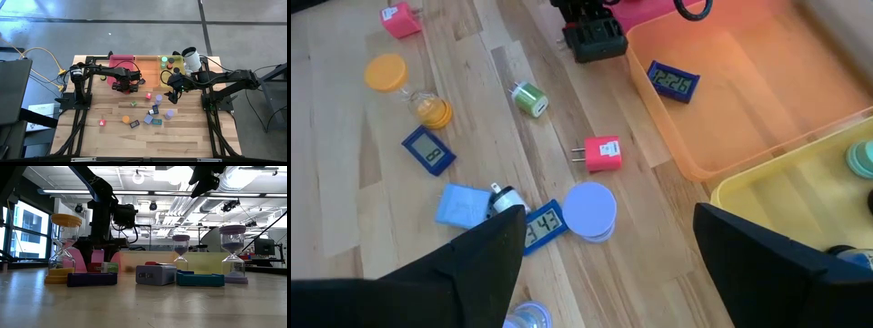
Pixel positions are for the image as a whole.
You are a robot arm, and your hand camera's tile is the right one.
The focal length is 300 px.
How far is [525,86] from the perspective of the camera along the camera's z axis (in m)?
0.361

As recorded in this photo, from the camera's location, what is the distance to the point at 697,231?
10.3 cm

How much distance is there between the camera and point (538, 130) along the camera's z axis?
37.3 cm

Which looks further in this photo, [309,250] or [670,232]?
[309,250]

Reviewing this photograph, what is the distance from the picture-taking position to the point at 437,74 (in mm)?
416

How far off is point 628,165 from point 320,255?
382mm

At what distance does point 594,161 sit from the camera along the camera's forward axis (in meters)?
0.321

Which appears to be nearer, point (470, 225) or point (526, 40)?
point (470, 225)

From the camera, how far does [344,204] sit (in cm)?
36.4

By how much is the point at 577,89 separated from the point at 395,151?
0.822ft

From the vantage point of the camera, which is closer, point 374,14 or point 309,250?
point 309,250

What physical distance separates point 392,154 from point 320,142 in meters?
0.113

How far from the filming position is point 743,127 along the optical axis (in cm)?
34.9

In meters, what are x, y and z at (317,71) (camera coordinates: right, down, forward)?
(-0.407, -0.139, 0.438)

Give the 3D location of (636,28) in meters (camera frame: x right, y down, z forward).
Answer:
(0.055, -0.151, 0.325)

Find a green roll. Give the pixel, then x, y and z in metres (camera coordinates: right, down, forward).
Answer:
(529, 100), at (-0.069, -0.076, 0.355)

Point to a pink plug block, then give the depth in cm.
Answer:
(603,152), 32.0 cm

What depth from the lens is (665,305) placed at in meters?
0.297

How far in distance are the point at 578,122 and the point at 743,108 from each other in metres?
0.203

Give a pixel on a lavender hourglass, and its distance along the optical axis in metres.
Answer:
(589, 212), 0.235 metres

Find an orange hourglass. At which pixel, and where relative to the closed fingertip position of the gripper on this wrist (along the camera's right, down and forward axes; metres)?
[389, 75], offset (-0.214, -0.110, 0.191)
